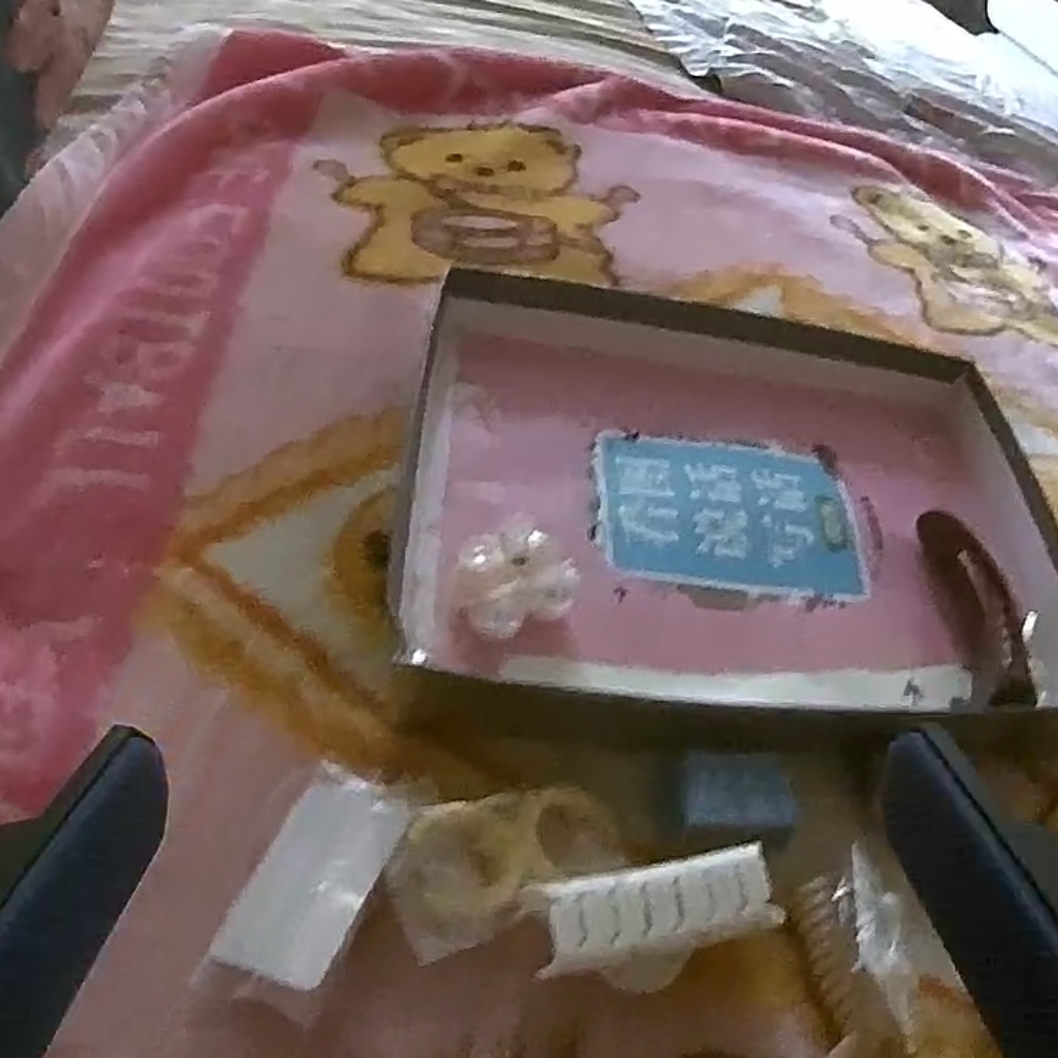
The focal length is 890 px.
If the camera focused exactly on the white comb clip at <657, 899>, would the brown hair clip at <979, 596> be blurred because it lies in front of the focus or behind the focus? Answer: Behind the focus.
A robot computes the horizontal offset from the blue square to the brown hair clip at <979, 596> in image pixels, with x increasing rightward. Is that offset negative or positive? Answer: Positive.
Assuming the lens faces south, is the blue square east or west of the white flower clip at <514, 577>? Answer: West.
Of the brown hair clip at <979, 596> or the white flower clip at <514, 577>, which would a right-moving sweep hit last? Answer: The brown hair clip.
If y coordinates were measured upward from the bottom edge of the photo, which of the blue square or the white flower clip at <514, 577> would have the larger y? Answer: The white flower clip.
